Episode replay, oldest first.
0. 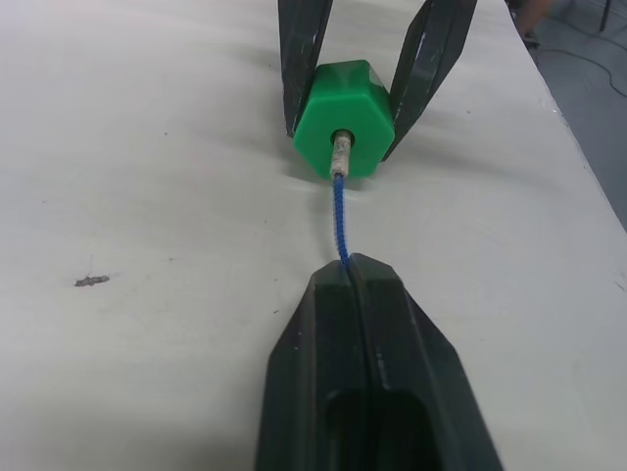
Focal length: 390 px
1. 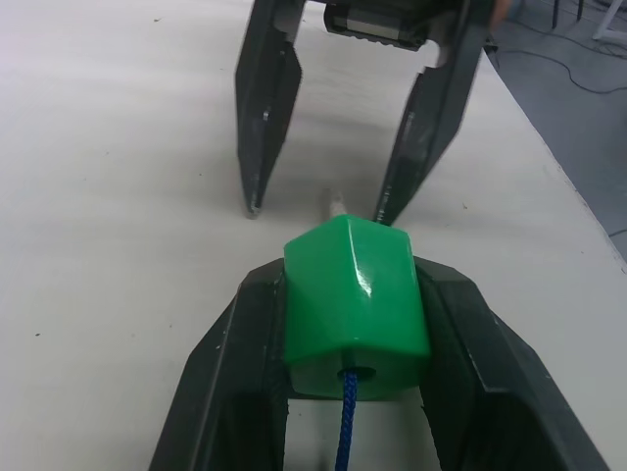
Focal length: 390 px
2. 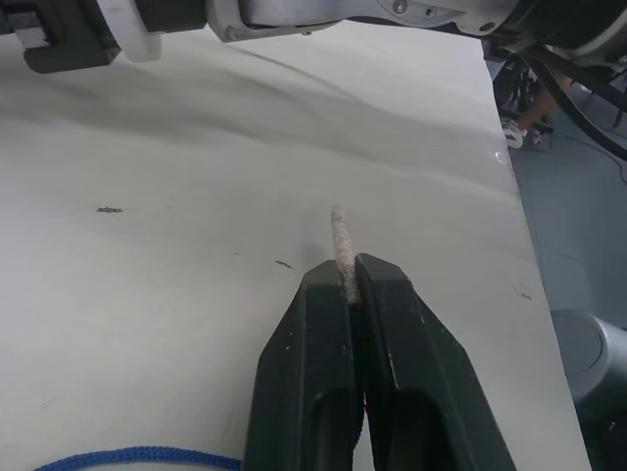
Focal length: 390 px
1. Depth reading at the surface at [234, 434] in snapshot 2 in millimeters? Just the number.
93
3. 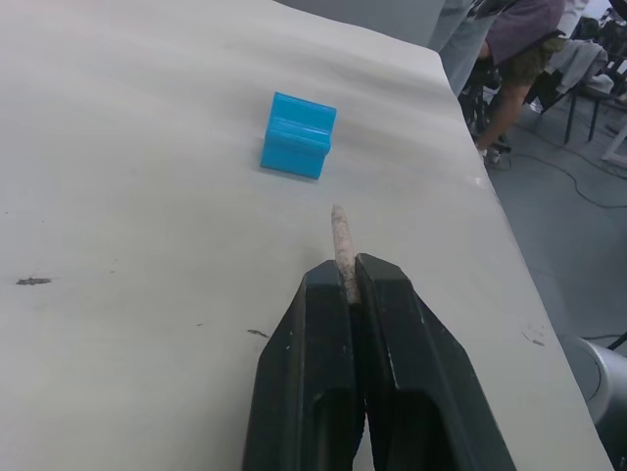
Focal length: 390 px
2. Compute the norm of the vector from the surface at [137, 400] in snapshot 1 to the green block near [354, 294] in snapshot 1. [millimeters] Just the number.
51
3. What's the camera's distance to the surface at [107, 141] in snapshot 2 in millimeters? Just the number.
152
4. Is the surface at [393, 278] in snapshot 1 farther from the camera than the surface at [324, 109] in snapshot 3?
no
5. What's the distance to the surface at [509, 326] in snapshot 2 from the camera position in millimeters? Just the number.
137
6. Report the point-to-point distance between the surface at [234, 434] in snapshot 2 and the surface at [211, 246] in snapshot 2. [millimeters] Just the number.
60
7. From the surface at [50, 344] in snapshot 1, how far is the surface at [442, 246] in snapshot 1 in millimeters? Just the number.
107
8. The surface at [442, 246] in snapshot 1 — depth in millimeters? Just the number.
120
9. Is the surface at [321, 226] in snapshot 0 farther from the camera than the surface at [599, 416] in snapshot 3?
no
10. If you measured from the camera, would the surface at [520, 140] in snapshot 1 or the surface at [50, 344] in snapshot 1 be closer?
surface at [50, 344] in snapshot 1
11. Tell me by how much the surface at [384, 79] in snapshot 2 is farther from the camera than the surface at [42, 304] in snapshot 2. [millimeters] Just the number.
168
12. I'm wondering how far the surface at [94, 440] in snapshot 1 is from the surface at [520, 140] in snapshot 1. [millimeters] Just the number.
182
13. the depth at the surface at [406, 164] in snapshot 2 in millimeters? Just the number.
198
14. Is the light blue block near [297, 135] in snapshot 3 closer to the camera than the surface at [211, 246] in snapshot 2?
no
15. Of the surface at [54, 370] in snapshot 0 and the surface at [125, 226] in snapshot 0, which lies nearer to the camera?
surface at [54, 370] in snapshot 0
